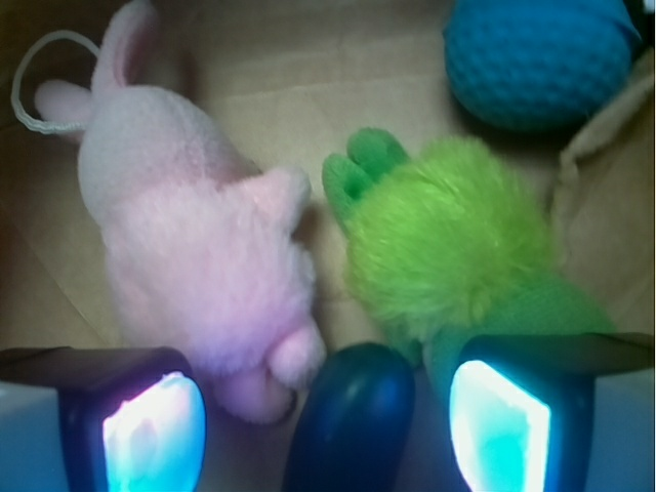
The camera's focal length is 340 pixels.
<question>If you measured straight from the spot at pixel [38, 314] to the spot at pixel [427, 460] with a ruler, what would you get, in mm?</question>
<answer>Approximately 121 millimeters.</answer>
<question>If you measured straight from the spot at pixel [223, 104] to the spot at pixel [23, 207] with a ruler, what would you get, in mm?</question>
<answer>Approximately 78 millimeters.</answer>
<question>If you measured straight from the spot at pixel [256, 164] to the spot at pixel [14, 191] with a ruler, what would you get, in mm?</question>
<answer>Approximately 88 millimeters.</answer>
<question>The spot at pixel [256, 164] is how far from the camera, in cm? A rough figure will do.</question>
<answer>Approximately 10 centimeters.</answer>
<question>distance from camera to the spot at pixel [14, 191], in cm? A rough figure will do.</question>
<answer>Approximately 11 centimeters.</answer>
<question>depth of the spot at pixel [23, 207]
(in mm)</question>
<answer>Approximately 107 millimeters.</answer>
